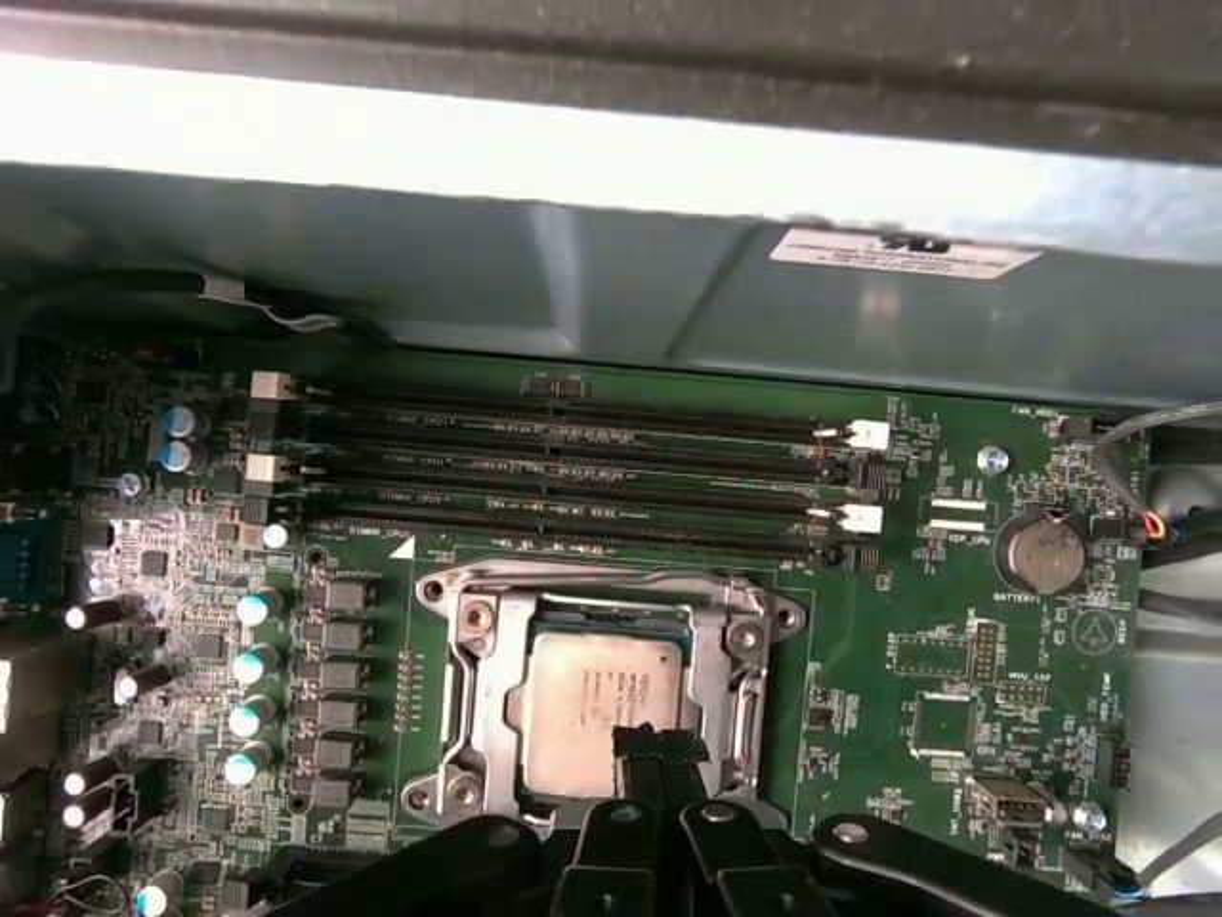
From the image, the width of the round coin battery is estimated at 0.9 inches.
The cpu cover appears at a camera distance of 7.9 inches.
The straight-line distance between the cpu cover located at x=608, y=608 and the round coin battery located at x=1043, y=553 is 4.6 inches.
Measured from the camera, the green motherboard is 8.0 inches away.
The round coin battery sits 7.8 inches from the camera.
